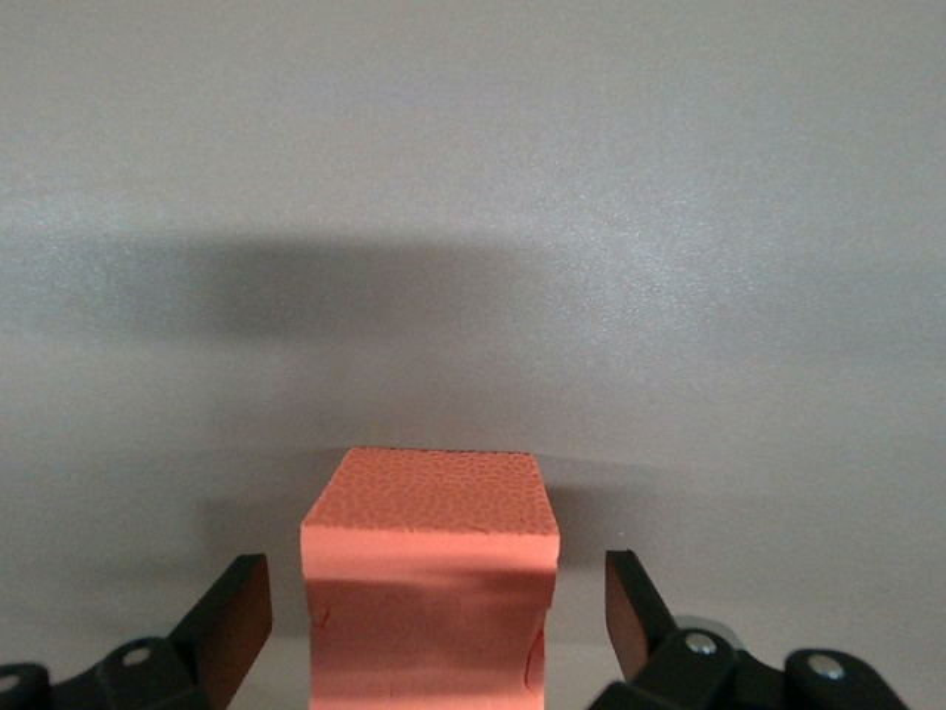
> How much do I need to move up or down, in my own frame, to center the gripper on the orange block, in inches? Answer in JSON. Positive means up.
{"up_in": 0.8}
